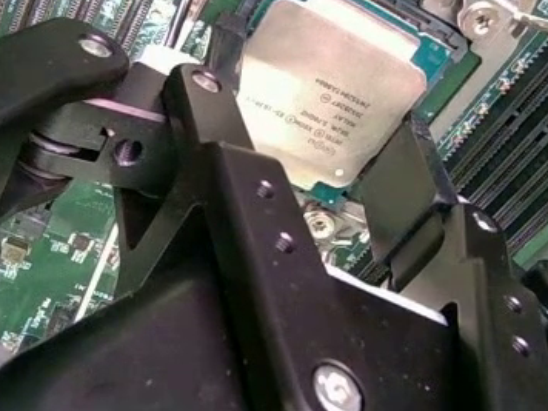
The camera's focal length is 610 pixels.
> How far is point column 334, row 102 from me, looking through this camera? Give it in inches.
5.7 in.
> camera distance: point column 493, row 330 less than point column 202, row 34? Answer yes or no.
Yes.
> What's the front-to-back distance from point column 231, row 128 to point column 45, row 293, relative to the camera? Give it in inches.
3.8 in.
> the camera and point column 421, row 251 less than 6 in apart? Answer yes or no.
Yes.
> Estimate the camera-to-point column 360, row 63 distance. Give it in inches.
5.5 in.
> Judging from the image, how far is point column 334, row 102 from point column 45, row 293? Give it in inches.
4.5 in.
